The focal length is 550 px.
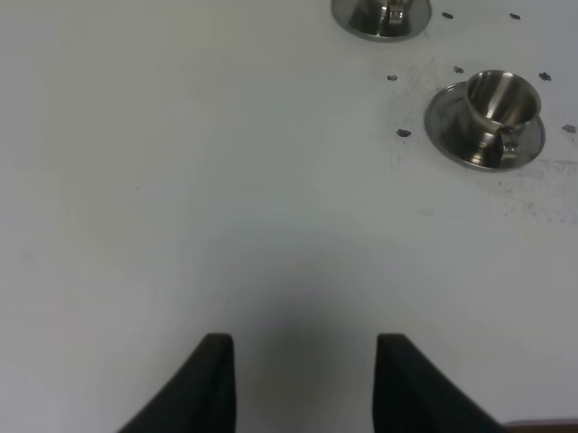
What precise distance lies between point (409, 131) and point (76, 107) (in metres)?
0.271

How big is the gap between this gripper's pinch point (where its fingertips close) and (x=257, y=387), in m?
0.230

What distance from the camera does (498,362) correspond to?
0.357 meters

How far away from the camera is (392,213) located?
1.346 ft

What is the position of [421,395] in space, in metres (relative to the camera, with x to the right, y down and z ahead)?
(0.021, 0.029, 0.092)

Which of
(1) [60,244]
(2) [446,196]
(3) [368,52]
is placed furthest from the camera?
(3) [368,52]

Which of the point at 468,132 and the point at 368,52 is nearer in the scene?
the point at 468,132

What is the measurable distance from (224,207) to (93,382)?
0.477 ft

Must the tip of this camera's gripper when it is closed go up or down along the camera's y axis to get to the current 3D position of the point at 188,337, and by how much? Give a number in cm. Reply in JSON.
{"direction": "down", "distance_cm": 4.6}

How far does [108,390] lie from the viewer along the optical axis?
13.12 inches

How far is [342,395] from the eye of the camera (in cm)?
34.0

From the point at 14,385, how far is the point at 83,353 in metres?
0.042

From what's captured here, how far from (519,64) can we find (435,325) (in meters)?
0.273

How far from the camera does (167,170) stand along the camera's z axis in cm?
41.8

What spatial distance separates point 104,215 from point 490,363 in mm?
282

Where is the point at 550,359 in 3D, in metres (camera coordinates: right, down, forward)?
(0.166, 0.091, 0.359)

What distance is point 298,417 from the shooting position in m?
0.332

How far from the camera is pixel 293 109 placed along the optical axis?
458 millimetres

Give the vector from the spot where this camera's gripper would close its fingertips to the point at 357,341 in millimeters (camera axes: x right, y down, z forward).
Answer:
(38, 49, 234)

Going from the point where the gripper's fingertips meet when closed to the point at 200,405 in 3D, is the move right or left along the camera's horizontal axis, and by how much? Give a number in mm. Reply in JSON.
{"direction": "left", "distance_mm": 18}

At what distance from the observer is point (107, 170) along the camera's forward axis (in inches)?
16.31

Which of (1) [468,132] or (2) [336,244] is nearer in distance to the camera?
(2) [336,244]

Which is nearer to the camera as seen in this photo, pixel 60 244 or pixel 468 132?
pixel 60 244

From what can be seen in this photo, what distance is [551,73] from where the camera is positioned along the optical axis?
0.497m

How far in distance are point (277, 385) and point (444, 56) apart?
333 mm

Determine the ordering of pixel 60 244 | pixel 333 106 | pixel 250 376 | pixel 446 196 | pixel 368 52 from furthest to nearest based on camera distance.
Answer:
1. pixel 368 52
2. pixel 333 106
3. pixel 446 196
4. pixel 60 244
5. pixel 250 376

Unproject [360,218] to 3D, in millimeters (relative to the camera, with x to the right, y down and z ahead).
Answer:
(50, -1, 406)
